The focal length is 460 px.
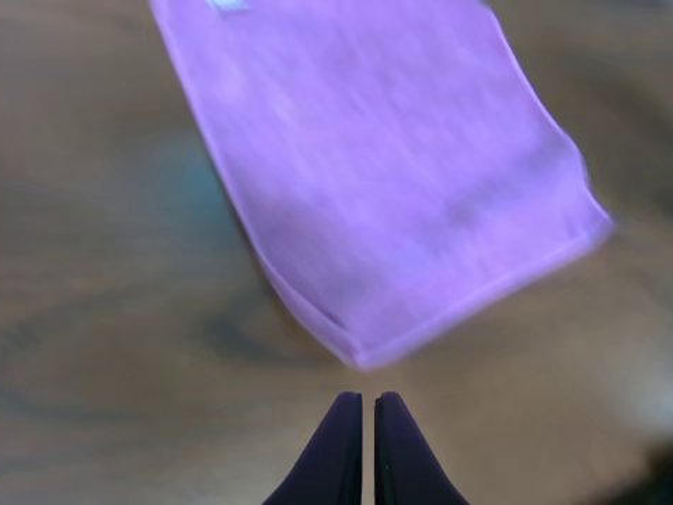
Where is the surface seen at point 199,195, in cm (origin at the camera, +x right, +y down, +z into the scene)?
(-8.3, -3.5, 28.4)

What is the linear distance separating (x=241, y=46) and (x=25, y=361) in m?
0.239

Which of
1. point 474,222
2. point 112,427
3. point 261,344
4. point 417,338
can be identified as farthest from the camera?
point 474,222

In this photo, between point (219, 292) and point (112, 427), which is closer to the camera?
point (112, 427)

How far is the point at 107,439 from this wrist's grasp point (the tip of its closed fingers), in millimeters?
183

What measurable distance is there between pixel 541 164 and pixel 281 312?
25.4cm

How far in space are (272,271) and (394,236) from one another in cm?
8.6

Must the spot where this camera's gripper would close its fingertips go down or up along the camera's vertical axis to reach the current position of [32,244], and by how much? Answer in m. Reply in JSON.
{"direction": "up", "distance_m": 0.038}

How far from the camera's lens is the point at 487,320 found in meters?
0.306

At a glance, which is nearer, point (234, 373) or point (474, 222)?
point (234, 373)

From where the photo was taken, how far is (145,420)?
232mm

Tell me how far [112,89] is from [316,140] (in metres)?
0.132

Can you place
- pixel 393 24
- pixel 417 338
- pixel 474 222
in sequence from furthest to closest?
pixel 393 24 > pixel 474 222 > pixel 417 338

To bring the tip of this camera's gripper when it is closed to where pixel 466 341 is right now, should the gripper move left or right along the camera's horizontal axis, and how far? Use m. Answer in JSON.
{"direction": "right", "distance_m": 0.081}

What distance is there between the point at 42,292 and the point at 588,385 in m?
0.343

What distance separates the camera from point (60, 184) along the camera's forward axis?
26.4 centimetres

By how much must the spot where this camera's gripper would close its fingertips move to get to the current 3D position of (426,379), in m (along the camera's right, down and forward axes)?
(0.051, 0.045, 0.184)

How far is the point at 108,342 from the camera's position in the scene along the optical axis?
241 mm

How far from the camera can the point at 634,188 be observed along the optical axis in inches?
15.77

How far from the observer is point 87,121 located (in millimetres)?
282

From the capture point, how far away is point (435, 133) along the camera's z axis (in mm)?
352

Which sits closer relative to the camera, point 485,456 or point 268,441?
point 268,441

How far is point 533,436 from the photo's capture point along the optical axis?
0.931 ft

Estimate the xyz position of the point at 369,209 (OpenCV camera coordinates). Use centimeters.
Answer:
(2.3, -2.9, 30.8)

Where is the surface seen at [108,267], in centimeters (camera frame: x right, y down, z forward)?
(-12.3, 0.8, 25.4)

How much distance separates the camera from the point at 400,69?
1.207 feet

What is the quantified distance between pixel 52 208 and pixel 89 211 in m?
0.018
